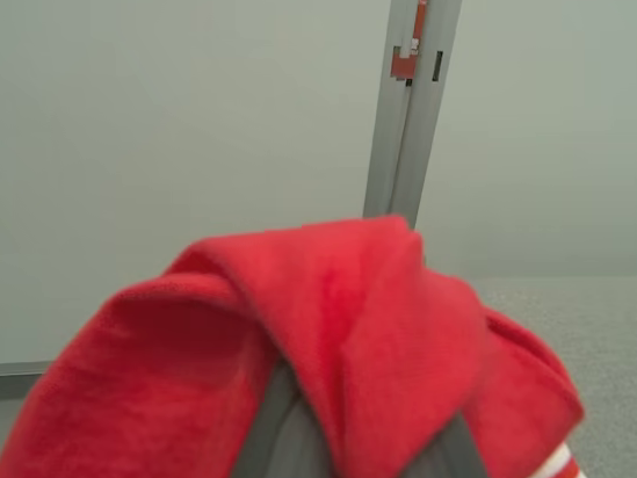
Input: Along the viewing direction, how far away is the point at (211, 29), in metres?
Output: The point at (211, 29) sits about 0.587 m away.
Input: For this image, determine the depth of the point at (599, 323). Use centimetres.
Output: I'd say 42.4 cm.
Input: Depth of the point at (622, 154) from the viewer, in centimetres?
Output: 74.6 cm, roughly.
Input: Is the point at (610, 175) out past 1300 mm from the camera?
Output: no
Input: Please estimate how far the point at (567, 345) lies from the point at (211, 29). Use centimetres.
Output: Somewhere around 45.1 cm.
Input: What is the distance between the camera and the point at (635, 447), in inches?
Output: I'd say 12.4 in.
